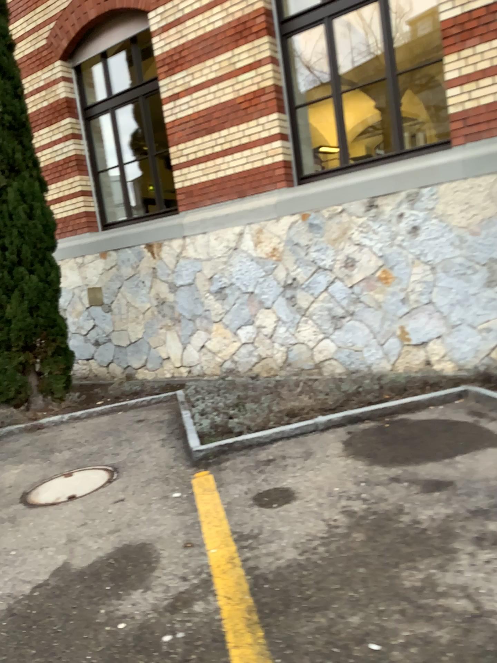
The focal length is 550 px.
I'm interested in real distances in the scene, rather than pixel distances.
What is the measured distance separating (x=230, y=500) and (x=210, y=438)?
1146mm

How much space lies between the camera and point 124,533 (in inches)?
121

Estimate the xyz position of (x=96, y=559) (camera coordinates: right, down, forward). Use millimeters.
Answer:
(-788, 1223, 2836)

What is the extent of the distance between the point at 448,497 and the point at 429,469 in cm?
39

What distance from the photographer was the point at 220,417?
4531 millimetres

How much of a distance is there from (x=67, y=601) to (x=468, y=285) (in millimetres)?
3948

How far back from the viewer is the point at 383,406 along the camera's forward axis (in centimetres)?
447

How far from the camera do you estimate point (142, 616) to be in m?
2.29

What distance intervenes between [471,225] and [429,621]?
3566 millimetres

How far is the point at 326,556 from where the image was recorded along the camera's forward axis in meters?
2.49

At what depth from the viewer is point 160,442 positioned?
15.4 feet

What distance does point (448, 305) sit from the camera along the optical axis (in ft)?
16.4

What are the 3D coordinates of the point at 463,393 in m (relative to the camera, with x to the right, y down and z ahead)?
(1.79, 0.57, 4.51)

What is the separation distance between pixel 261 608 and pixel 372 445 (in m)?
1.76

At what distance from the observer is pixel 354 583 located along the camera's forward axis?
2.27 m

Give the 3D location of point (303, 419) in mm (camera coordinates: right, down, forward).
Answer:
(460, 789, 4516)

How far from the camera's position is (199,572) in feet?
8.36

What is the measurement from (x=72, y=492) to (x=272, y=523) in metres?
1.68
